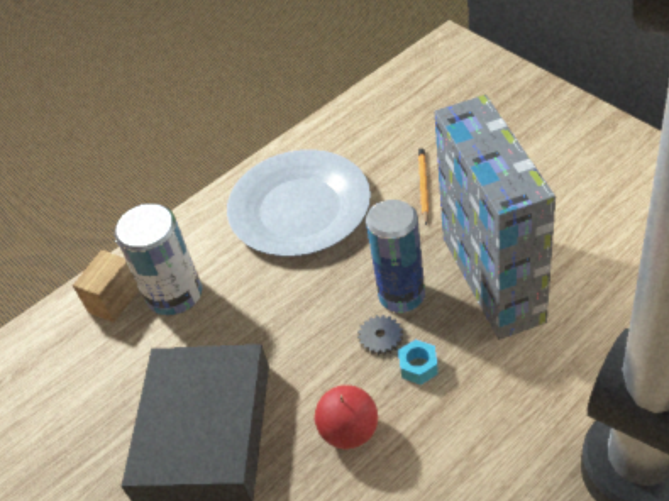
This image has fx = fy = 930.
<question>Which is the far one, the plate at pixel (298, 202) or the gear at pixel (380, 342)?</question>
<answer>The plate.</answer>
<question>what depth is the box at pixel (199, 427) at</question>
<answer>Approx. 912 mm.</answer>
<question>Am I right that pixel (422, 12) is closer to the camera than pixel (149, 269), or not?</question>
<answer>No.</answer>
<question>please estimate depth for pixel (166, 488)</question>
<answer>Approx. 881 mm.</answer>
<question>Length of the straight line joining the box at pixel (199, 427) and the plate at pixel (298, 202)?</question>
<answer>Approx. 344 mm.</answer>
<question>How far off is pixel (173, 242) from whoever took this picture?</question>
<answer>Approx. 991 mm.</answer>
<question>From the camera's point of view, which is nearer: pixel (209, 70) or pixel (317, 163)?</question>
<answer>Pixel (317, 163).</answer>
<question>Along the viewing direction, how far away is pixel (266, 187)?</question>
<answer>Approx. 1169 mm.</answer>
